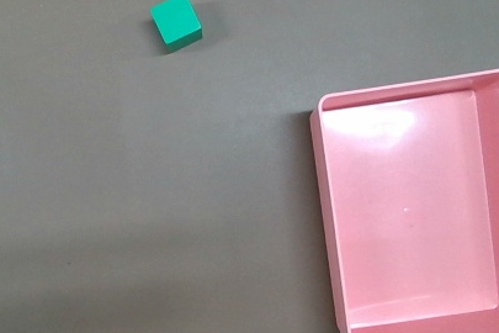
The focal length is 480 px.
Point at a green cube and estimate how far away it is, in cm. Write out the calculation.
Position in the image: (175, 19)
Endpoints: (167, 0), (187, 44)
Span in the image = √((187 - 167)² + (44 - 0)²) = 48 px
Actual span ≈ 5.9 cm
Distance from the camera = focal length · actual span / span in the image = 480 · 5.9 / 48 = 59.0 cm
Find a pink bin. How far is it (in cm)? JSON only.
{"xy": [430, 164], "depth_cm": 63.2}
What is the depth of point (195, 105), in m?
0.634
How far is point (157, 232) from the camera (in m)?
0.646
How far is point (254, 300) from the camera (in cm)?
64.9
